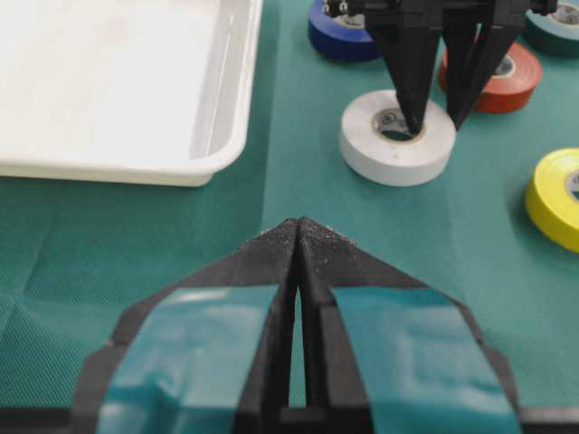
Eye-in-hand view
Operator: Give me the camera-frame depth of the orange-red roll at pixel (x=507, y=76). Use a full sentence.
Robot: In camera coordinates, the orange-red roll at pixel (x=507, y=76) has a depth of 0.397 m.
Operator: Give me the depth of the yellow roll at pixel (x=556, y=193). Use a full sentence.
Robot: In camera coordinates, the yellow roll at pixel (x=556, y=193) has a depth of 0.328 m.
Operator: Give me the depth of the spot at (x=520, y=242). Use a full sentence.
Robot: In camera coordinates, the spot at (x=520, y=242) has a depth of 0.322 m.
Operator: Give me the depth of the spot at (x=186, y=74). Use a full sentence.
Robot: In camera coordinates, the spot at (x=186, y=74) has a depth of 0.402 m.
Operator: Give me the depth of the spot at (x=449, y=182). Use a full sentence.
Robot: In camera coordinates, the spot at (x=449, y=182) has a depth of 0.350 m.
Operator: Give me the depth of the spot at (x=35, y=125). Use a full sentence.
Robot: In camera coordinates, the spot at (x=35, y=125) has a depth of 0.360 m.
